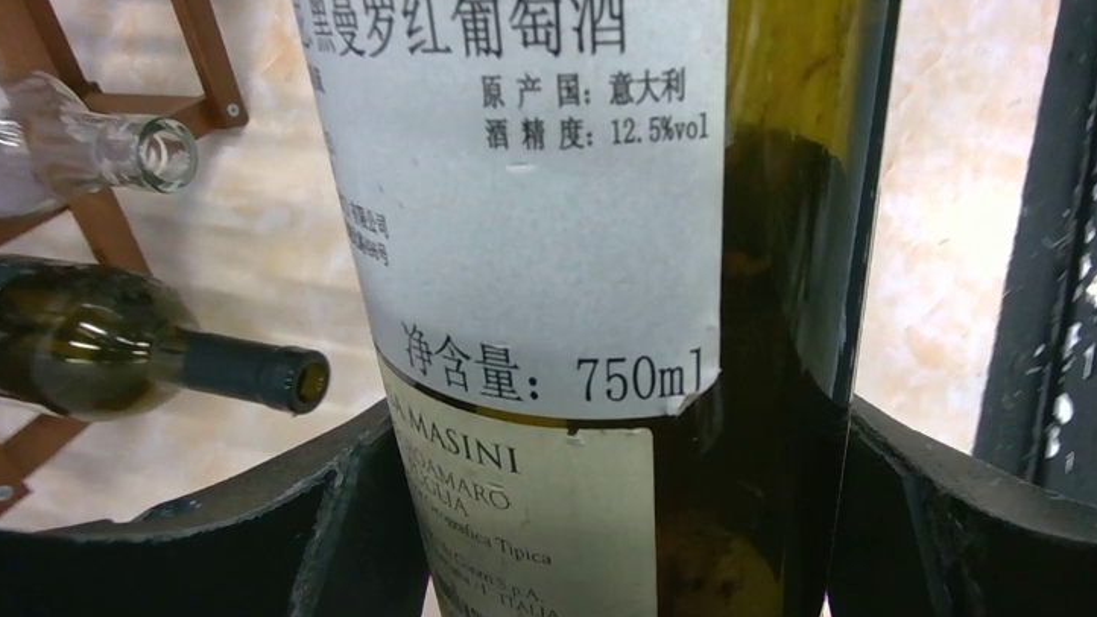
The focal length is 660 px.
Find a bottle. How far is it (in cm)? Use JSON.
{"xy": [90, 342], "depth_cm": 29.2}
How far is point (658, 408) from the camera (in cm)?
7.0
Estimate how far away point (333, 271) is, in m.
0.390
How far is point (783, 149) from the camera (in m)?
0.062
